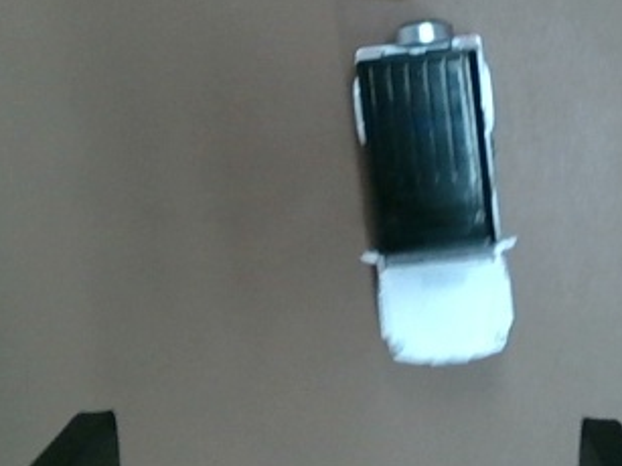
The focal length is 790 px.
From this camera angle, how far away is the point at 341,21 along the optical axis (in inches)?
12.44

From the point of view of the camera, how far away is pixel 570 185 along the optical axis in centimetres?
31.2

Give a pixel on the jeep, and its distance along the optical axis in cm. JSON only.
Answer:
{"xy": [434, 201], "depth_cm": 28.2}

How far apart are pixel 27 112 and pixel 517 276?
0.712ft

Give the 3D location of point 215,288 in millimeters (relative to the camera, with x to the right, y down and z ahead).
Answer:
(-39, 23, 343)

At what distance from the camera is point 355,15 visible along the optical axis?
31.5 centimetres

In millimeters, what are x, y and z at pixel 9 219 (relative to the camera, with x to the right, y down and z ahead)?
(-127, -7, 352)

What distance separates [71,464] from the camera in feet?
0.458

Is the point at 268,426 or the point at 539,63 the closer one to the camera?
the point at 539,63

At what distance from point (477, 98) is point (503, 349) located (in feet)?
0.372

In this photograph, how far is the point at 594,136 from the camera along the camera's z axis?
0.307 meters

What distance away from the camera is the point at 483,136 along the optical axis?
0.275 metres

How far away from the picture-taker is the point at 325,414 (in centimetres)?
34.4

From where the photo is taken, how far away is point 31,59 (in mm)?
339

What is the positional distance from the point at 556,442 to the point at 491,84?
154 millimetres

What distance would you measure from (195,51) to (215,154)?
4.4 cm

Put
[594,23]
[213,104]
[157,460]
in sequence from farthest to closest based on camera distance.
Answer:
[157,460] > [213,104] > [594,23]

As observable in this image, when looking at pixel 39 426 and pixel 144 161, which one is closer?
pixel 144 161
